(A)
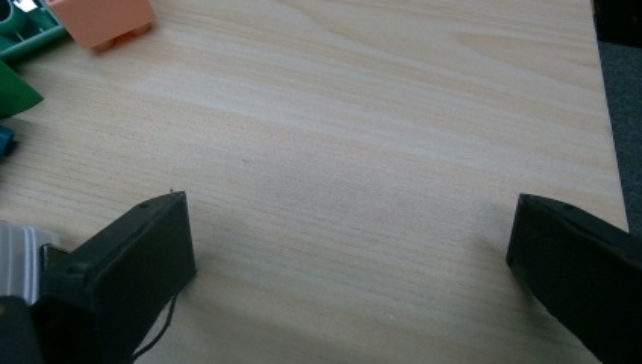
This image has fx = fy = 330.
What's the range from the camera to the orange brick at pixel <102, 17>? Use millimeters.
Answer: 126 mm.
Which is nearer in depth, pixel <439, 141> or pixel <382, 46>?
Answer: Pixel <439, 141>.
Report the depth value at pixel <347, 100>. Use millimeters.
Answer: 126 mm.
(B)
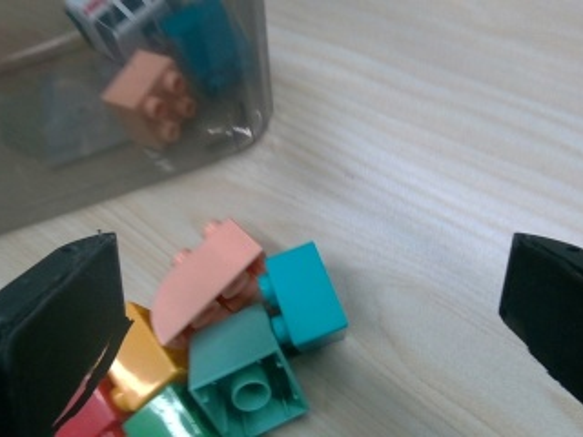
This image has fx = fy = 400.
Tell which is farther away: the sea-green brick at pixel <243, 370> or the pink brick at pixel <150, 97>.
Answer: The pink brick.
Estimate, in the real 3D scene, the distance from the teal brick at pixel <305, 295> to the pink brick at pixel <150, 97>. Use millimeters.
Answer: 114 mm.
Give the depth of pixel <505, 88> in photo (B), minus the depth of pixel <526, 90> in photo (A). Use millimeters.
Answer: 69 mm.
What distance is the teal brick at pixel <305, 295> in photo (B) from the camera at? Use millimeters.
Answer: 134 mm.
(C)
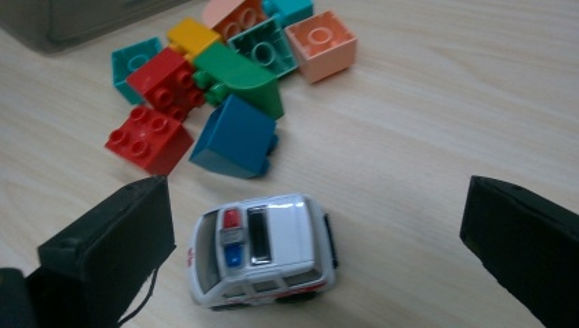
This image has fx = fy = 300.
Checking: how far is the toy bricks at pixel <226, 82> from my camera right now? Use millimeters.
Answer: 152 mm.
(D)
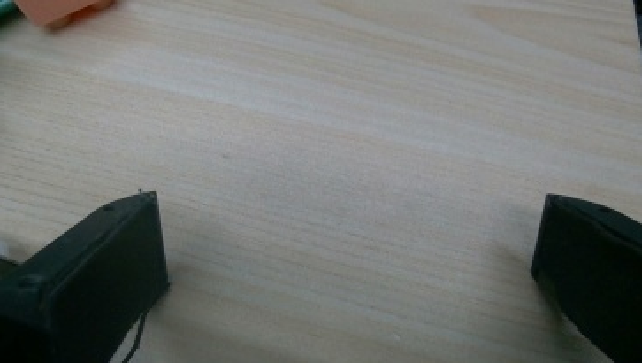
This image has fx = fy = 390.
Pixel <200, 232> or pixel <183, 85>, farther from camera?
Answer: Pixel <183, 85>.
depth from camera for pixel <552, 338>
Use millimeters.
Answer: 92 mm.
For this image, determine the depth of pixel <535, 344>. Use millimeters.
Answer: 92 mm.
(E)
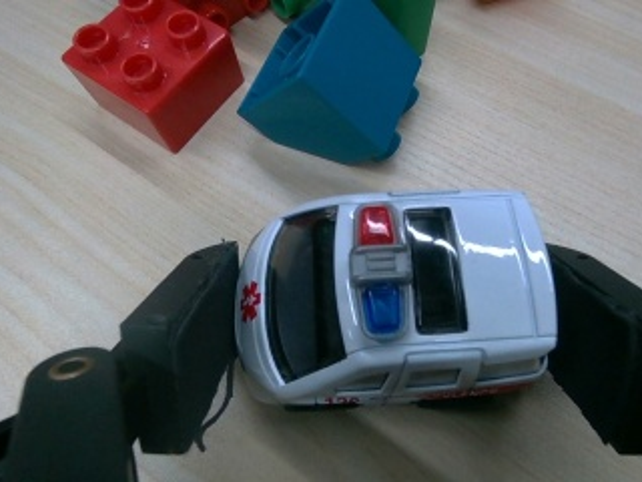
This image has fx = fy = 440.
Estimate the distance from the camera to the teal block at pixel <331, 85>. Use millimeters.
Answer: 99 mm.
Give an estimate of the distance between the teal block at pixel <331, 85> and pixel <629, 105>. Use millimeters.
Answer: 93 mm.
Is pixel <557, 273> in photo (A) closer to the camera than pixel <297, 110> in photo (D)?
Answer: Yes.
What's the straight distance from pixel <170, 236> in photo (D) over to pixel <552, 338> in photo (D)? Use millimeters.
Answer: 99 mm.
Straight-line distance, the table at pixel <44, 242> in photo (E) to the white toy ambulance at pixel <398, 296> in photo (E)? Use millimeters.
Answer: 100 mm.
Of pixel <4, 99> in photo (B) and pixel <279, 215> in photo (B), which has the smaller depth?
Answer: Pixel <279, 215> in photo (B).
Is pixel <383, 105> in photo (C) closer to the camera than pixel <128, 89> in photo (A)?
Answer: No.
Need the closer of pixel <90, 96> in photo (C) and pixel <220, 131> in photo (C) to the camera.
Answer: Pixel <220, 131> in photo (C).
